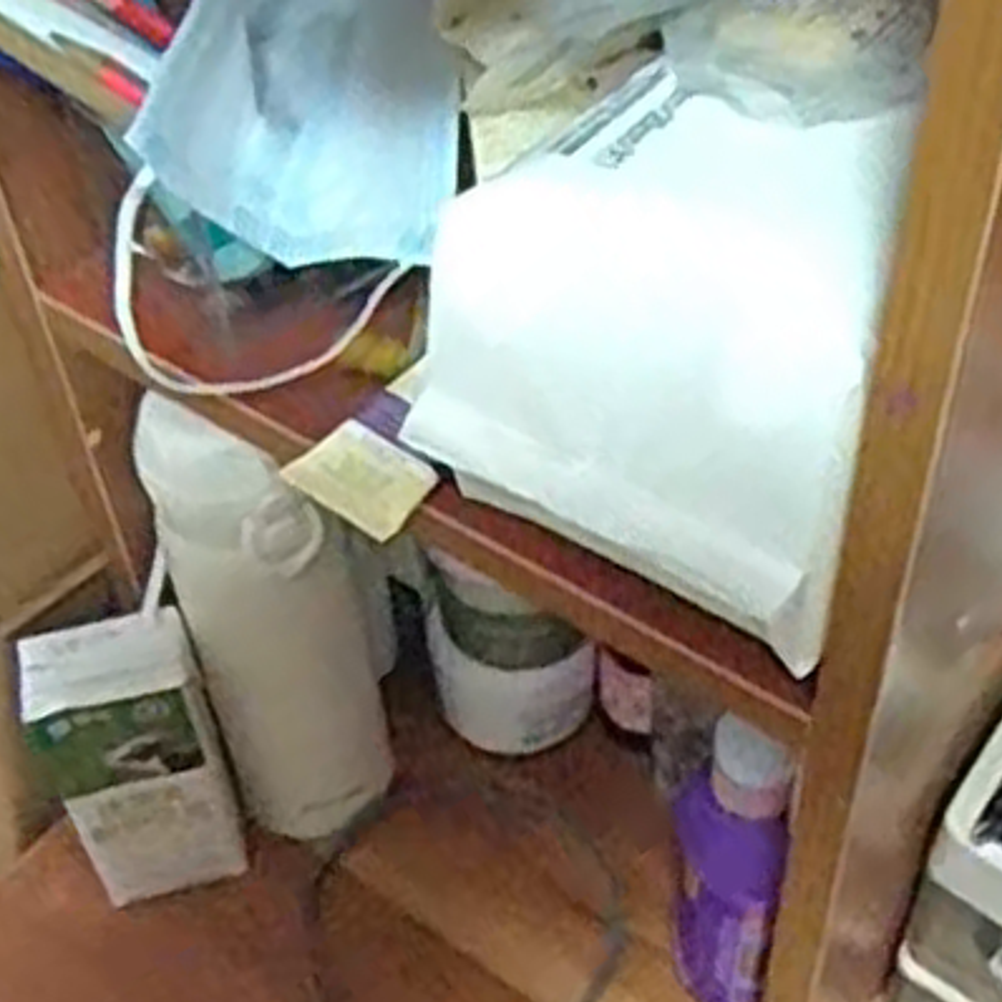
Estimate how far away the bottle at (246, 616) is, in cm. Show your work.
Endpoints: (171, 399), (312, 840)
Physical size ~ 17.0 cm
Apparent size = sqrt((312 - 171)**2 + (840 - 399)**2) = 463 px
Focal length ~ 1580 px
Distance = focal length * physical size / apparent size = 1580 * 17.0 / 463 = 58.0 cm
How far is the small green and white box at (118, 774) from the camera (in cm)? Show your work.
Endpoints: (86, 623), (169, 894)
Physical size ~ 10.6 cm
Apparent size = sqrt((169 - 86)**2 + (894 - 623)**2) = 283 px
Distance = focal length * physical size / apparent size = 1580 * 10.6 / 283 = 59.2 cm
